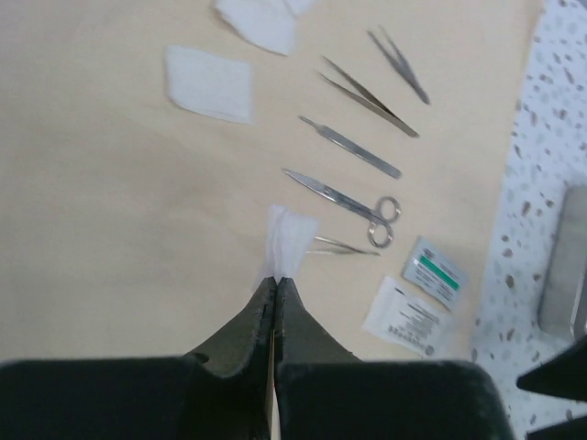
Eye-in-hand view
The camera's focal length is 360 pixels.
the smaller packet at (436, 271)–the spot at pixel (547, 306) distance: 22.9 centimetres
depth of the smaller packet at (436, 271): 39.0 centimetres
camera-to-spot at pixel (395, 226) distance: 36.7 centimetres
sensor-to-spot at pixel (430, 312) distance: 39.0 centimetres
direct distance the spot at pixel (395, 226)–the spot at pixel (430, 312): 10.6 centimetres
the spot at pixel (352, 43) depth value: 33.9 centimetres
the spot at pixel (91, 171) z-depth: 24.0 centimetres
